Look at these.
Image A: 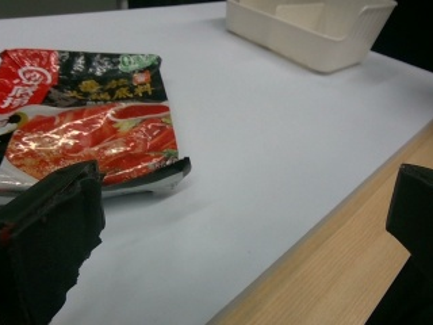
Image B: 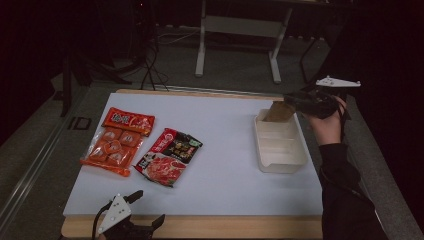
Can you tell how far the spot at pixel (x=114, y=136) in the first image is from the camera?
8.2 inches

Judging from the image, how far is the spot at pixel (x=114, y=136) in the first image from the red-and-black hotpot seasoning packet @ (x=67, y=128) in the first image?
1.2 inches

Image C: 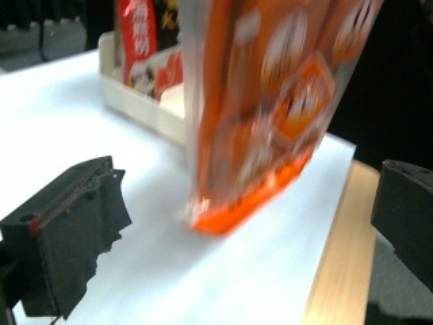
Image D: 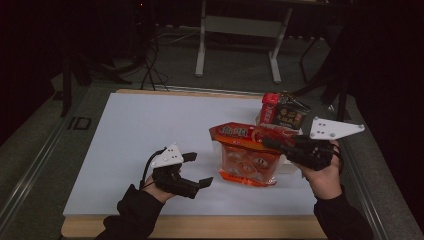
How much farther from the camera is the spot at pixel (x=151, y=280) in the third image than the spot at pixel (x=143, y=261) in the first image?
3.0 inches

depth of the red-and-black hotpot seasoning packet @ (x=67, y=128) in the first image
7.9 inches

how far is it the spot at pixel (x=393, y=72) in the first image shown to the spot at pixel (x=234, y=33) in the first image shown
10.4 inches

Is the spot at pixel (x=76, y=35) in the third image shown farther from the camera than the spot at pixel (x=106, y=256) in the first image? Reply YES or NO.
YES

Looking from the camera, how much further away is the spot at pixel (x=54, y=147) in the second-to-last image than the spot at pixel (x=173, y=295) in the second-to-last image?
4.0 inches

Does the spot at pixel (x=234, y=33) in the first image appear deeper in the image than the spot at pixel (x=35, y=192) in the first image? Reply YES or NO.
YES

